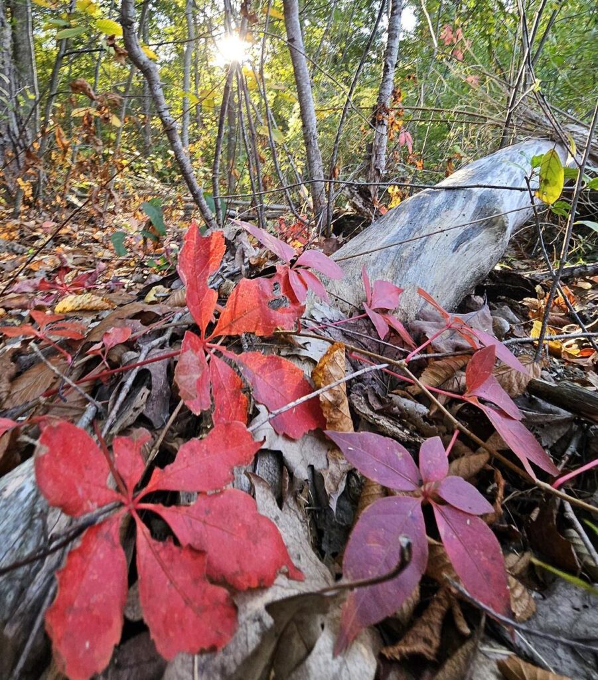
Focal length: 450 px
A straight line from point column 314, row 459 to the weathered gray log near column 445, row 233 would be 69 centimeters long.
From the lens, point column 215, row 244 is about 44 centimeters away.
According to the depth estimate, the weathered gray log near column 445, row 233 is 99 centimeters from the camera.
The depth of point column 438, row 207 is 103 centimeters.
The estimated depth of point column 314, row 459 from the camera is 49 centimeters.
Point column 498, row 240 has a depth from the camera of 103 centimeters.
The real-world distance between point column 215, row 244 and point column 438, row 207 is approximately 74 centimeters.
